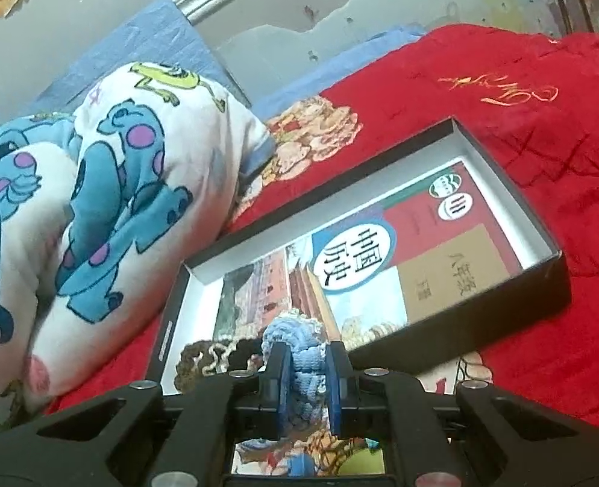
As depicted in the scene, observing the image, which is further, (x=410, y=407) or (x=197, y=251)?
(x=197, y=251)

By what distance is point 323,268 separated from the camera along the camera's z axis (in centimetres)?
38.1

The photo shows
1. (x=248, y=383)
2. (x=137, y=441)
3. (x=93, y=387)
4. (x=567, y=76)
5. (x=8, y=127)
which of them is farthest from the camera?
(x=8, y=127)

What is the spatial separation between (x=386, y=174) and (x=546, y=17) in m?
1.309

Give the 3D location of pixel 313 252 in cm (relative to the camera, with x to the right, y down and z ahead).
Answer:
(1.3, 0.8, 40.4)

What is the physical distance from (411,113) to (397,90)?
10.0 centimetres

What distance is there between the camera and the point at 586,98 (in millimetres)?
324

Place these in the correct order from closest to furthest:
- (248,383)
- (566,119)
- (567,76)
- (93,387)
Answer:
(248,383), (566,119), (567,76), (93,387)

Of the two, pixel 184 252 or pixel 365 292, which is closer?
pixel 365 292

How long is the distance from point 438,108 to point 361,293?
0.886ft

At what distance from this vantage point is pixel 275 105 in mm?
939

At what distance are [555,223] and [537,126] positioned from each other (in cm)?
10.5

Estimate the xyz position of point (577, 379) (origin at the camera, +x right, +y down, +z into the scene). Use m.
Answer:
(0.138, 0.068, 0.186)

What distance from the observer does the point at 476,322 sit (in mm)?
228

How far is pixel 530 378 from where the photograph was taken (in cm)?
20.6

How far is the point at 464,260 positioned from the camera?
0.960ft

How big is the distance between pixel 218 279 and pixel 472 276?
27.4cm

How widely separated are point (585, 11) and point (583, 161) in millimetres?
1262

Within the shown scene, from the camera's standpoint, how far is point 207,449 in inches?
2.56

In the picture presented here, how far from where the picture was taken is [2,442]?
0.057m

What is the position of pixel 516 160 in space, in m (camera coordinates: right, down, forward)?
(0.176, -0.068, 0.333)

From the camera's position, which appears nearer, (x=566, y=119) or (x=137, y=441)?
(x=137, y=441)

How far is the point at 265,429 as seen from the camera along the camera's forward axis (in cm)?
9.0
